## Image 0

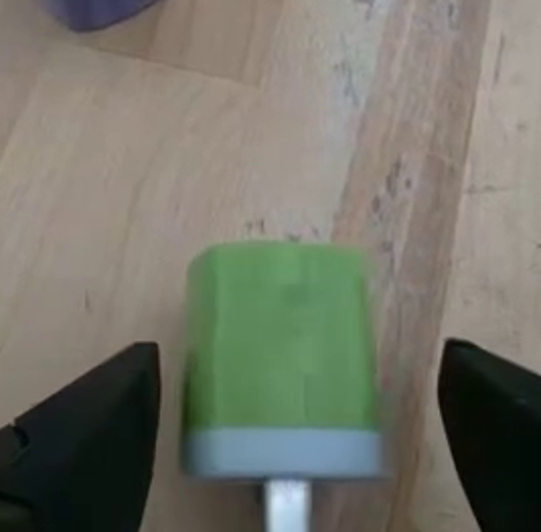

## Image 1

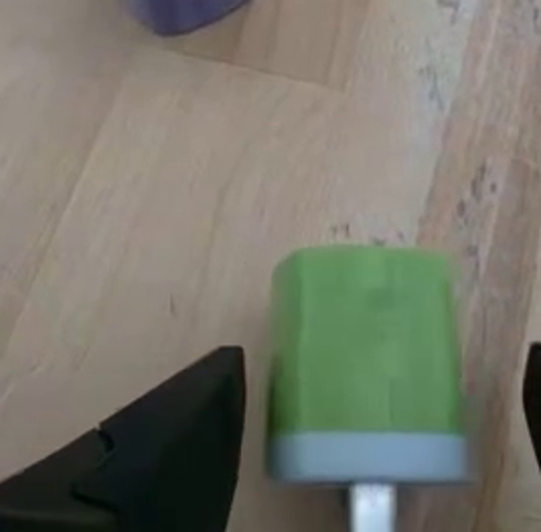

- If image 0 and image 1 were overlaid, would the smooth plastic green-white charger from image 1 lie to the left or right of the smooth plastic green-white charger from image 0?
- Right.
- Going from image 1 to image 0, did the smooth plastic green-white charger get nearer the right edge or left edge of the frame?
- Left edge.
